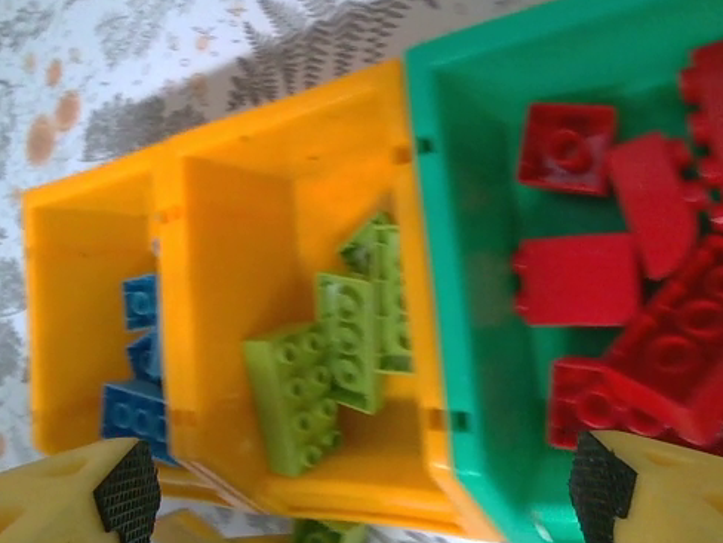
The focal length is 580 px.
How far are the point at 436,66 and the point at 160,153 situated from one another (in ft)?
0.445

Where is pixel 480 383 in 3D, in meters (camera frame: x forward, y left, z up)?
(0.185, -0.038, -0.035)

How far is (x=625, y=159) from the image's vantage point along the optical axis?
198mm

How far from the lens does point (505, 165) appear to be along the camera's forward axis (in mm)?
239

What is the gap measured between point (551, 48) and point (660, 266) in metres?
0.080

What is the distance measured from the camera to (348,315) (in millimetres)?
272

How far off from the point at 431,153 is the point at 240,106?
187 mm

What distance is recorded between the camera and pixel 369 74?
20.2 cm

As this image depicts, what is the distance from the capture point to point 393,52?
0.285 m

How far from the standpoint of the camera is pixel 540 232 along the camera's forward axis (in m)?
0.241

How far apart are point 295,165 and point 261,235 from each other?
0.038 meters

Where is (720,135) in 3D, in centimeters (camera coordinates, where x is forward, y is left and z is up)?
(18.3, -11.6, 4.4)

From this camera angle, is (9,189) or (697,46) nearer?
(697,46)

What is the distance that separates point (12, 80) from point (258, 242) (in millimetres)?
345

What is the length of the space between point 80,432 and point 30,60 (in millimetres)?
319

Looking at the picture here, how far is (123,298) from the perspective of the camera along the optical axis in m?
0.348

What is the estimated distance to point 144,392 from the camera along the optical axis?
0.309 m

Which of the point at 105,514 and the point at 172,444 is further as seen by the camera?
the point at 172,444

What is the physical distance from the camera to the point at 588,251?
0.204 meters

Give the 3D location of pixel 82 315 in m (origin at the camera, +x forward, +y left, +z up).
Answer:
(0.327, 0.159, -0.025)

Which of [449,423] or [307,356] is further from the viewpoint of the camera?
[307,356]

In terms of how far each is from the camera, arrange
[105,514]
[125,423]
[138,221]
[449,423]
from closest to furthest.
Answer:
[105,514] → [449,423] → [125,423] → [138,221]

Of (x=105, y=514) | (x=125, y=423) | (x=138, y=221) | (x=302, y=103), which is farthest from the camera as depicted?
(x=138, y=221)
